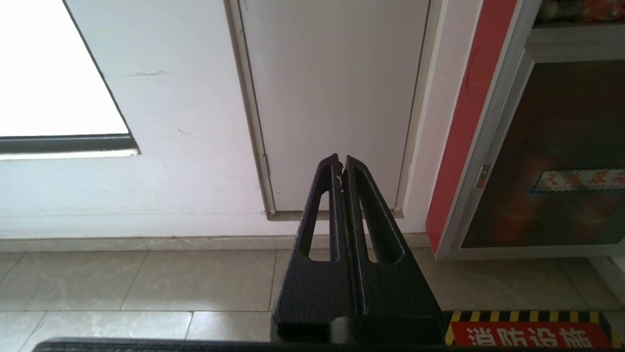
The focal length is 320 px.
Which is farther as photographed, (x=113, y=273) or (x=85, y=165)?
(x=113, y=273)

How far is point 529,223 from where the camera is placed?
3.429 ft

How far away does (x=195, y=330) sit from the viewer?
1182 mm

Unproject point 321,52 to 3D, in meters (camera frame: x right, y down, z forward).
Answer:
(0.024, -0.364, 0.909)

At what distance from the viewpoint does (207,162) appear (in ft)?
3.78

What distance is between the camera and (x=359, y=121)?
1.05 metres

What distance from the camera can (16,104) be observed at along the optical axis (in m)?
1.11

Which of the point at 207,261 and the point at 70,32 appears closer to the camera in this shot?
the point at 70,32

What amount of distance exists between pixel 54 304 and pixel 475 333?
65.76 inches

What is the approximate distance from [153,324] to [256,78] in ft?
3.32

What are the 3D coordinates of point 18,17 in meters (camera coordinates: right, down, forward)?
(-0.862, -0.469, 0.920)

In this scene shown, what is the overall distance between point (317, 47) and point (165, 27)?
0.42 meters

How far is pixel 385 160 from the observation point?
45.57 inches

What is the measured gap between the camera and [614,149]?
33.16 inches

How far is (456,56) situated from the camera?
0.87 meters

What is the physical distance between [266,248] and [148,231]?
0.55m
